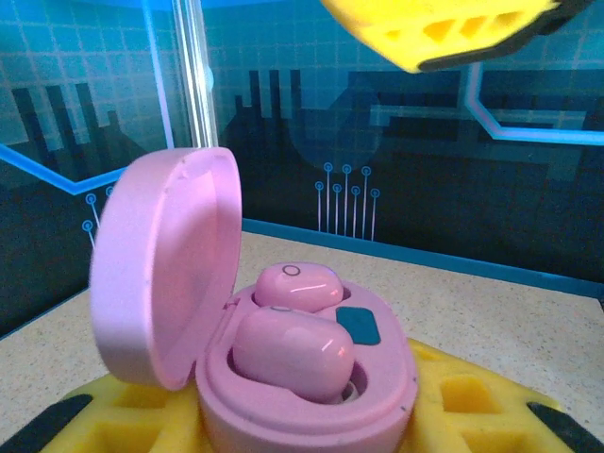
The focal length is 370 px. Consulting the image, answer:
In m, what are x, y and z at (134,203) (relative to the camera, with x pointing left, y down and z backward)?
(0.022, -0.003, -0.047)

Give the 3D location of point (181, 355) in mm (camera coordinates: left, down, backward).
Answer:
(21, 23, -64)

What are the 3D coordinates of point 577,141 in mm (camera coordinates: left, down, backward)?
(-379, -117, -500)

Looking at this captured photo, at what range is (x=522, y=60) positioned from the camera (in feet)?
1.62

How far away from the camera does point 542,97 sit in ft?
1.64

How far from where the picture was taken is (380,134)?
61.7 centimetres

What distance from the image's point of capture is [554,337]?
0.44 meters

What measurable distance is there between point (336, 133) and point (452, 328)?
37.3cm

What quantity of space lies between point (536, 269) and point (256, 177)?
21.08 inches

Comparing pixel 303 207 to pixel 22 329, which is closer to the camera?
pixel 22 329

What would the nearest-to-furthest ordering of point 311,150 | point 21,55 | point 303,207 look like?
point 21,55
point 311,150
point 303,207

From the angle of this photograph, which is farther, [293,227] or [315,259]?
[293,227]

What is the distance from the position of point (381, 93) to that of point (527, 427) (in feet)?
1.96

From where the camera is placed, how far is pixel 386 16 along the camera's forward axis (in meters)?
0.09

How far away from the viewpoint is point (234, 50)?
2.213ft

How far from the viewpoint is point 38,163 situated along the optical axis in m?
0.51

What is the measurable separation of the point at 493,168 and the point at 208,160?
0.58m

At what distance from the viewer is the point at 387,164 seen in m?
0.63

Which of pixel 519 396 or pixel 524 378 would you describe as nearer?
pixel 519 396

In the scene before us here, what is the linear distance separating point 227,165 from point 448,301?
0.50 metres

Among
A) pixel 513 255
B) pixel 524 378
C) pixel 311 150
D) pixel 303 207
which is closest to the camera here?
pixel 524 378

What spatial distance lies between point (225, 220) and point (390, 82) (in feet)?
1.84

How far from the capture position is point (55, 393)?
390 millimetres
